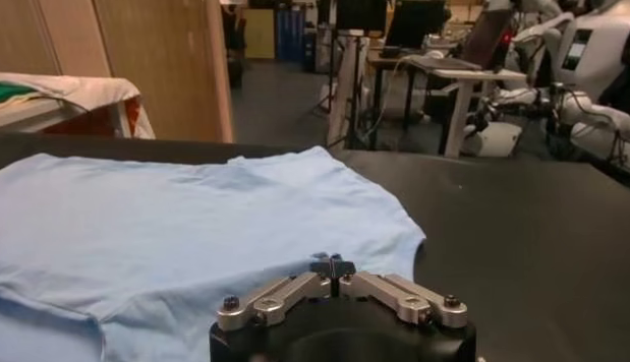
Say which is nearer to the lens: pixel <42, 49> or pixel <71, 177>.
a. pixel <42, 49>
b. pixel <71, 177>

b

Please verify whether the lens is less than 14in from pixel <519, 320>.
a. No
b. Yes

b

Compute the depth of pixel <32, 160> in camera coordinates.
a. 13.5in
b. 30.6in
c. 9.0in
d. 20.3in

d

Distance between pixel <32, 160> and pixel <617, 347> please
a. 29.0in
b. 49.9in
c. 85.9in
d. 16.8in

a

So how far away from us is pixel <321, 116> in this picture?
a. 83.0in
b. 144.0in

b

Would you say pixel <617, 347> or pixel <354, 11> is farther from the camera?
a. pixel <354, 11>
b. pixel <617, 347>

a

